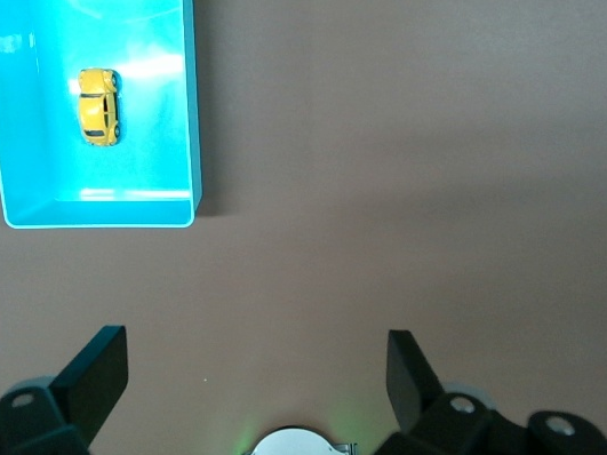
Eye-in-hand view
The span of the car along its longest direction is 102 mm.
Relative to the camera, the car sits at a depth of 589 mm.
